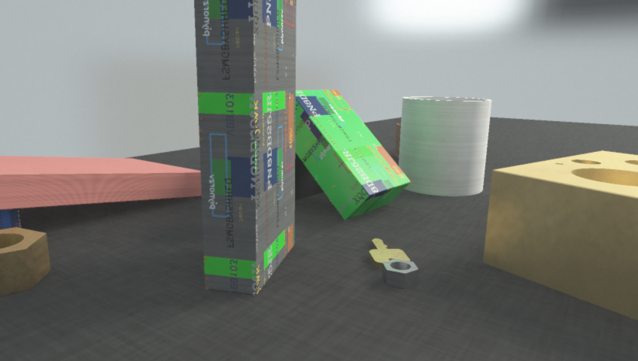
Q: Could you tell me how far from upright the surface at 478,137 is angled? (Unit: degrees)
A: 0 degrees.
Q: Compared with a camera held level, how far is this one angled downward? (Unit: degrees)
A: 13 degrees.
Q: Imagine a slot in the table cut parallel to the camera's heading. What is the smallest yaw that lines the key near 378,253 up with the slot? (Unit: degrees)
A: 7 degrees.
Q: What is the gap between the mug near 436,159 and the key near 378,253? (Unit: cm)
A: 14.1 cm.
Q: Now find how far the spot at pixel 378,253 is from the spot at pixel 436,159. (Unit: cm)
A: 16.9 cm.
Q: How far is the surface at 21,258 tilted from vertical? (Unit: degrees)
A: 0 degrees.
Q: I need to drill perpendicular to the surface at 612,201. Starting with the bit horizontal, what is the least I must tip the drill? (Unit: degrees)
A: 0 degrees.
